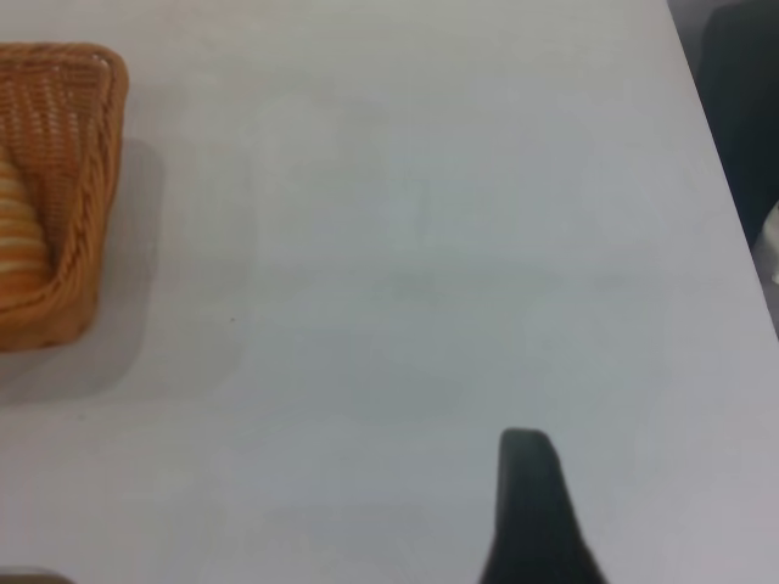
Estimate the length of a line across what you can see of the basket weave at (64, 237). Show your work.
Real size ≈ 18.4 cm
Opposite edges: (64, 45), (64, 342)
Size in pixels = 342 - 45 = 297 px
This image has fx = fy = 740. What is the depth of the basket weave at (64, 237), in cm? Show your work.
Depth = focal length * real size / size in pixels = 740 * 18.4 / 297 = 45.8 cm
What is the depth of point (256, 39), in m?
0.598
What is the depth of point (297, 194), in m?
0.522
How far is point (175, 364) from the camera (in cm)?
45.1
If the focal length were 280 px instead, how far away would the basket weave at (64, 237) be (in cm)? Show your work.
Depth = focal length * real size / size in pixels = 280 * 18.4 / 297 = 17.3 cm
